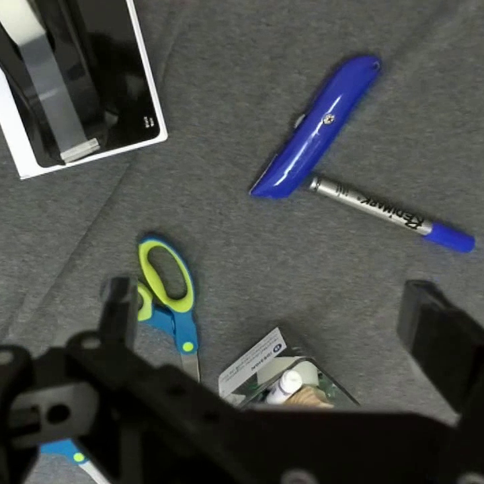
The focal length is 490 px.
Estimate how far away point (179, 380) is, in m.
0.094
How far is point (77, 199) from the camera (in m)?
0.420
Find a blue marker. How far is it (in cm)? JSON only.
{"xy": [436, 232], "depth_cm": 42.4}
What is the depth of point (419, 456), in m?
0.084
